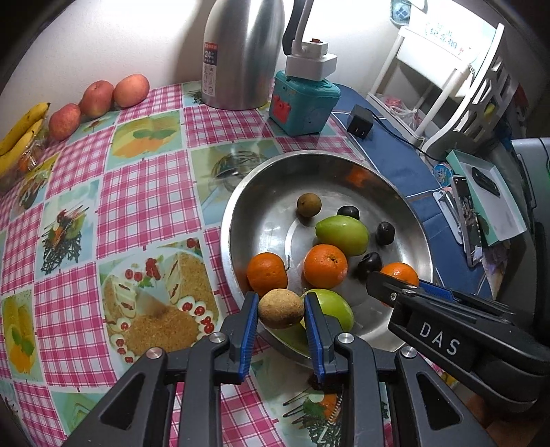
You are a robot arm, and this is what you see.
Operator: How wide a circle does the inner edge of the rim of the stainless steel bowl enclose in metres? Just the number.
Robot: 0.21
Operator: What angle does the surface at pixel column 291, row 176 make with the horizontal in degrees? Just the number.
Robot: 51
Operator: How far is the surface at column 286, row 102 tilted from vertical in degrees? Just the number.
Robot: 3
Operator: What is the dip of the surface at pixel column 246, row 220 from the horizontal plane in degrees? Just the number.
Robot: 52
